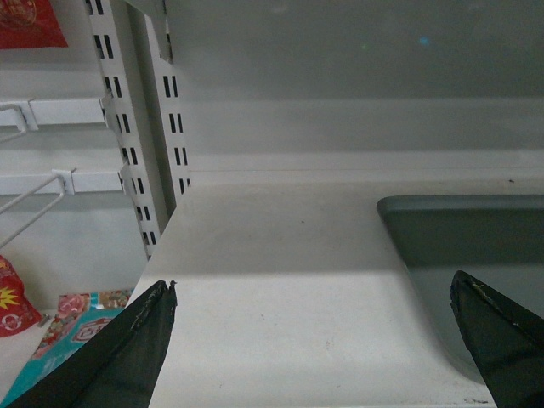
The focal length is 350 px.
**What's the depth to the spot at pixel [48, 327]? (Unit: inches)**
22.4 inches

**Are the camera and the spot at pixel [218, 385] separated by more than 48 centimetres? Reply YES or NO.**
NO

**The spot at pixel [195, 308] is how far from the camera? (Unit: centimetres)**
30.1 centimetres

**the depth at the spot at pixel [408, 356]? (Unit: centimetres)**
25.3 centimetres

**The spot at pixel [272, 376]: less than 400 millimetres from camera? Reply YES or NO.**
YES

